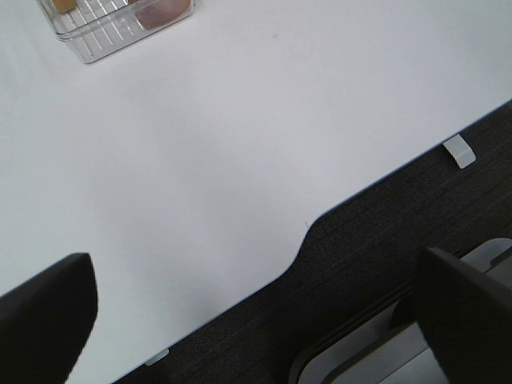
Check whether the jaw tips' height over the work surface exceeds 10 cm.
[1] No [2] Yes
2
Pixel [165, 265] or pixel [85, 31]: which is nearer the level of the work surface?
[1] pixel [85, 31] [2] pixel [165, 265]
2
